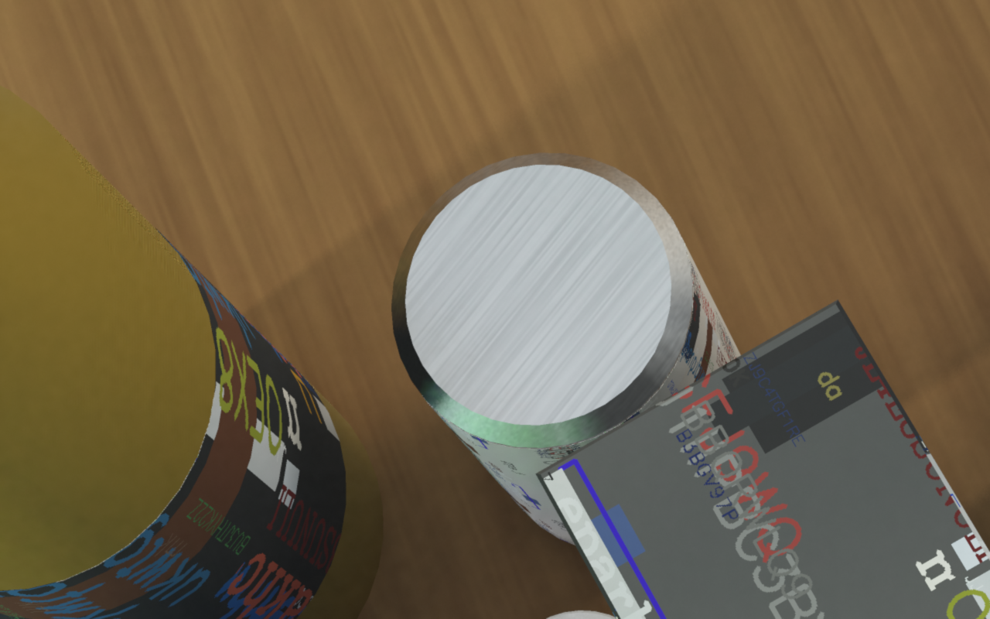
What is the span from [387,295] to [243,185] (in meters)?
0.050

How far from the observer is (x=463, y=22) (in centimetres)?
89.2

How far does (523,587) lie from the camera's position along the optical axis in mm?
850

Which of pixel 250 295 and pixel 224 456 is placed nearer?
pixel 224 456

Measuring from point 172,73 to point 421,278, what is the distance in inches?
7.15

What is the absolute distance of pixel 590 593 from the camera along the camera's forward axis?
0.846 meters

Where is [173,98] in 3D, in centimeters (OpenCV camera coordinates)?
(-8.4, -5.5, 90.3)

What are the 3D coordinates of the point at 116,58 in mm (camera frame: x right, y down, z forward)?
(-100, -66, 909)

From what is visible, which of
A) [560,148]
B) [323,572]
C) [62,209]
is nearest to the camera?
[62,209]

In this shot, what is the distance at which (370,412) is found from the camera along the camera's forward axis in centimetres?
86.9

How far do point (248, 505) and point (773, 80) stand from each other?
0.201 metres

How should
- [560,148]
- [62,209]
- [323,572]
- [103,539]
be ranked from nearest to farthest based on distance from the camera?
[62,209] < [103,539] < [323,572] < [560,148]

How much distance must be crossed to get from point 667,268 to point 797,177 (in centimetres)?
13.6

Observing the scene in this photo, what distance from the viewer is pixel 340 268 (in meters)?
0.881

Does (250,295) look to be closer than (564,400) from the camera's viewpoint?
No

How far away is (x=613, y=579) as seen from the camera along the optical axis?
2.042ft

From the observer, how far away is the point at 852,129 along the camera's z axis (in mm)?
864

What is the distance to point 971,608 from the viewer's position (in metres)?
0.608

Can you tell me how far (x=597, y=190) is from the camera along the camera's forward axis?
74.4cm

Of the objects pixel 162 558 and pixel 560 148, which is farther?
pixel 560 148

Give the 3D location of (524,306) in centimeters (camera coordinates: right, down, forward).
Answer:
(0.6, -0.1, 74.0)

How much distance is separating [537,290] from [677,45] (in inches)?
6.19

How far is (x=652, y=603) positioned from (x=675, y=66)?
0.283m
